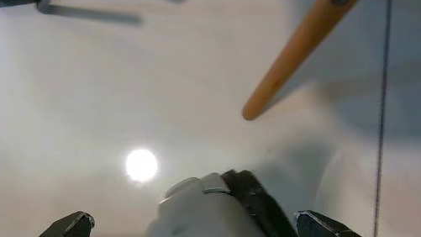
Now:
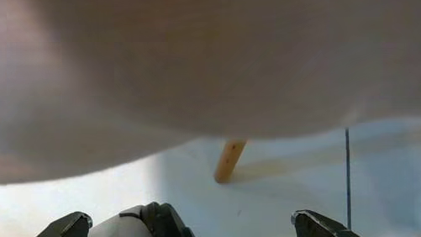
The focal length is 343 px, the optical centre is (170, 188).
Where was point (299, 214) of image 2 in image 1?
on the gripper
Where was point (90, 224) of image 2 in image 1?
on the gripper
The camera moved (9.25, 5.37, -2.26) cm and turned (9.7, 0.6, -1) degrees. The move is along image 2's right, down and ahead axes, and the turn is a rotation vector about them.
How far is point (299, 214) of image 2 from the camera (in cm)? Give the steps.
Same point in image 1: it moves with the camera, so can't triangulate
Depth by eye ≈ 11.1 cm
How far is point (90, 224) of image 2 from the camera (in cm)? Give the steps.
Same point in image 1: it moves with the camera, so can't triangulate
Depth by eye ≈ 11.3 cm
